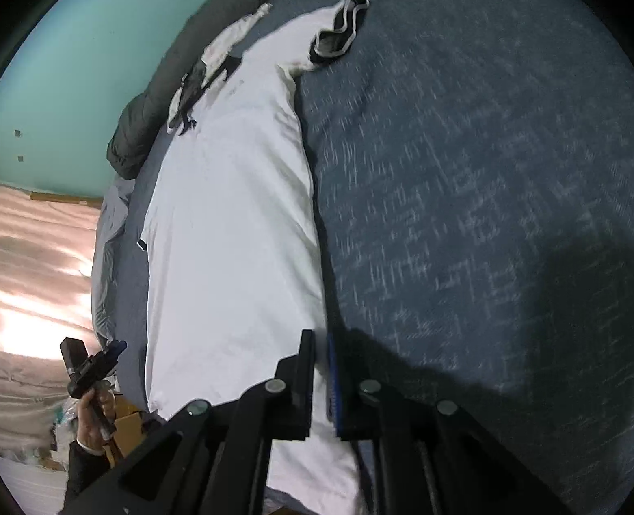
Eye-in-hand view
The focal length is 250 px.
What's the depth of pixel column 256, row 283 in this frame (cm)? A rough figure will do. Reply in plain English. From where the picture was taken, pixel column 256, row 283 is about 18 cm away.
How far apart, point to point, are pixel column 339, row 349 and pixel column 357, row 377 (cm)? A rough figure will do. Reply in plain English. Measured in 3D, the distance from pixel column 339, row 349 to pixel column 357, row 377 is 2 cm.
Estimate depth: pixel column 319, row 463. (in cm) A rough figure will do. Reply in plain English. Pixel column 319, row 463 sits 10 cm from the camera.
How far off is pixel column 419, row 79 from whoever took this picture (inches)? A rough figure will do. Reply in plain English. The estimated depth of pixel column 419, row 79 from the camera is 5 in.
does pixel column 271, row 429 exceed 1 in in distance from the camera yes
